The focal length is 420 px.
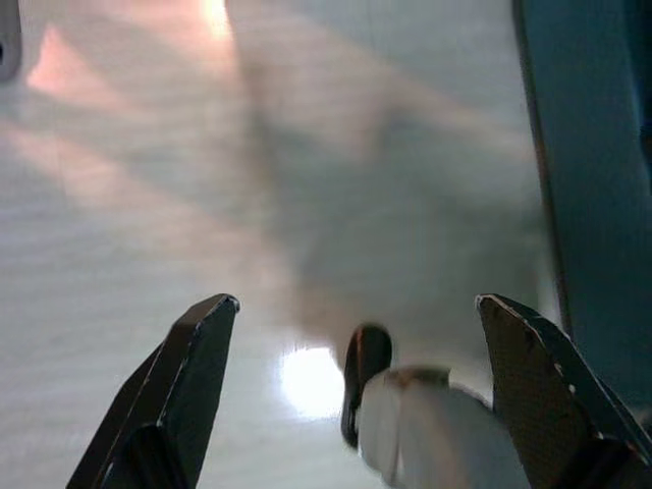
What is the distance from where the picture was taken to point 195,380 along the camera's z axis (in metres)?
0.08

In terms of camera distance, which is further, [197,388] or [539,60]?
[539,60]

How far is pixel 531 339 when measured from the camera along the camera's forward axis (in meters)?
0.09

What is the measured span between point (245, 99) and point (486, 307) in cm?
64.7

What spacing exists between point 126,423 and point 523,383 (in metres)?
0.08

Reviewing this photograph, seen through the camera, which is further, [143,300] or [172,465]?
[143,300]

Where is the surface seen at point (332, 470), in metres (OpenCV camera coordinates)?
(0.006, 0.333, 0.606)

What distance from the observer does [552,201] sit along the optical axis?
683 millimetres

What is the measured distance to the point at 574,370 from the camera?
0.07 metres

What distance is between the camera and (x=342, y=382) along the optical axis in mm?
630

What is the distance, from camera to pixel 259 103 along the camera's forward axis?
26.64 inches

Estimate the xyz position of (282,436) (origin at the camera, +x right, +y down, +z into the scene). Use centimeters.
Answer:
(-6.8, 28.8, 61.4)

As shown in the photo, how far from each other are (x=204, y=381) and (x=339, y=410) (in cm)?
58.4

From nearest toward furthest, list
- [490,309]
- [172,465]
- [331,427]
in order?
[172,465]
[490,309]
[331,427]

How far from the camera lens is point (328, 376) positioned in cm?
62.7

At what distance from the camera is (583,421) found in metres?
0.07

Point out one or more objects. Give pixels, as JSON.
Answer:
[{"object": "pale floor", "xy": [153, 184]}]

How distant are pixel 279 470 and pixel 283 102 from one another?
0.57 metres
